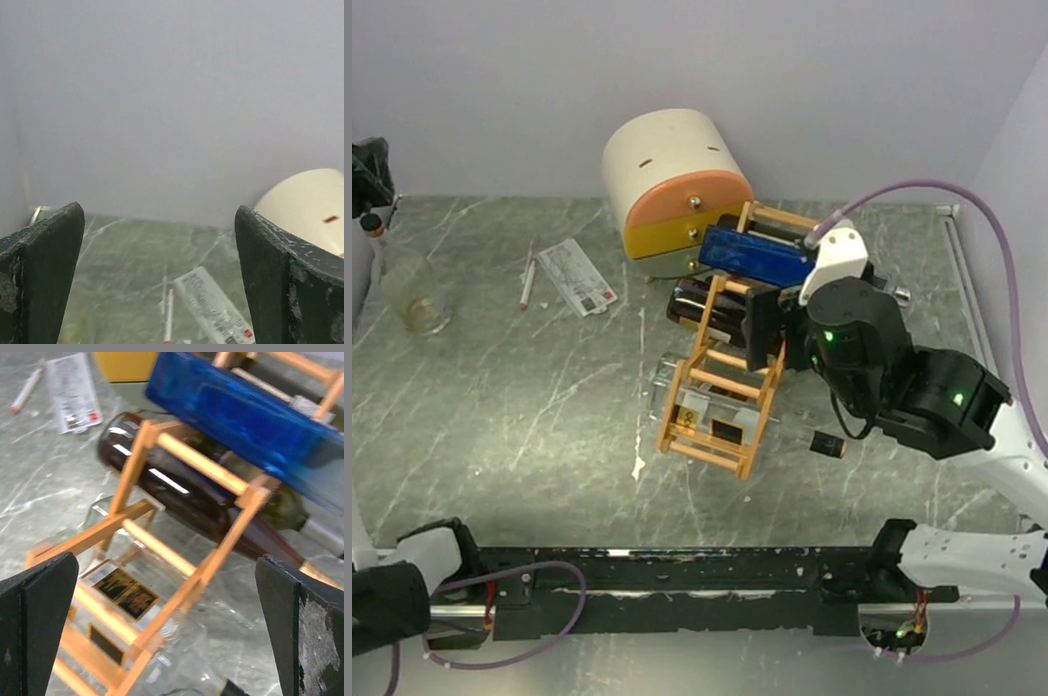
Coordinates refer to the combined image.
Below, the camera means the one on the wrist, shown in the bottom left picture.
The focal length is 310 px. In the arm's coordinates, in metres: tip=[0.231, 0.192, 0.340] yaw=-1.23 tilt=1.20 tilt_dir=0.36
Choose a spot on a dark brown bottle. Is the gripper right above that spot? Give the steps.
Dark brown bottle: pixel (190, 500)
Spot straight below the gripper: (179, 593)
Error right in the image ≈ 0.011 m
Error up in the image ≈ 0.101 m
Image right, in the arm's axes = (cos(yaw), sin(yaw)) = (cos(-1.23), sin(-1.23)) = (0.334, -0.942)
Image up, in the arm's axes = (-sin(yaw), cos(yaw)) = (0.942, 0.334)
Move = error right * image right + error up * image up = 0.011 * (0.334, -0.942) + 0.101 * (0.942, 0.334) = (0.099, 0.023) m
New position = tip + move = (0.231, 0.192) + (0.099, 0.023) = (0.330, 0.215) m
Distance to move = sqrt(0.099^2 + 0.023^2) = 0.102 m
Lined up (within 0.02 m)? 0.102 >= 0.02, so no
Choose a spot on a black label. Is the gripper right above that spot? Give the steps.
Black label: pixel (120, 592)
Spot straight below the gripper: (179, 593)
Error right in the image ≈ -0.059 m
Error up in the image ≈ 0.003 m
Image right, in the arm's axes = (cos(yaw), sin(yaw)) = (cos(-1.23), sin(-1.23)) = (0.334, -0.942)
Image up, in the arm's axes = (-sin(yaw), cos(yaw)) = (0.942, 0.334)
Move = error right * image right + error up * image up = -0.059 * (0.334, -0.942) + 0.003 * (0.942, 0.334) = (-0.017, 0.057) m
New position = tip + move = (0.231, 0.192) + (-0.017, 0.057) = (0.214, 0.249) m
Distance to move = sqrt((-0.017)^2 + 0.057^2) = 0.059 m
Lined up (within 0.02 m)? 0.059 >= 0.02, so no
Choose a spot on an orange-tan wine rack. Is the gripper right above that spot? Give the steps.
Orange-tan wine rack: pixel (130, 480)
Spot straight below the gripper: (179, 593)
Error right in the image ≈ -0.049 m
Error up in the image ≈ 0.113 m
Image right, in the arm's axes = (cos(yaw), sin(yaw)) = (cos(-1.23), sin(-1.23)) = (0.334, -0.942)
Image up, in the arm's axes = (-sin(yaw), cos(yaw)) = (0.942, 0.334)
Move = error right * image right + error up * image up = -0.049 * (0.334, -0.942) + 0.113 * (0.942, 0.334) = (0.090, 0.084) m
New position = tip + move = (0.231, 0.192) + (0.090, 0.084) = (0.321, 0.276) m
Distance to move = sqrt(0.090^2 + 0.084^2) = 0.123 m
Lined up (within 0.02 m)? 0.123 >= 0.02, so no
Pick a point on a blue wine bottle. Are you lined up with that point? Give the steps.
Blue wine bottle: pixel (269, 442)
Spot straight below the gripper: (179, 593)
Error right in the image ≈ 0.085 m
Error up in the image ≈ 0.129 m
Image right, in the arm's axes = (cos(yaw), sin(yaw)) = (cos(-1.23), sin(-1.23)) = (0.334, -0.942)
Image up, in the arm's axes = (-sin(yaw), cos(yaw)) = (0.942, 0.334)
Move = error right * image right + error up * image up = 0.085 * (0.334, -0.942) + 0.129 * (0.942, 0.334) = (0.150, -0.037) m
New position = tip + move = (0.231, 0.192) + (0.150, -0.037) = (0.381, 0.155) m
Distance to move = sqrt(0.150^2 + (-0.037)^2) = 0.154 m
Lined up (within 0.02 m)? 0.154 >= 0.02, so no
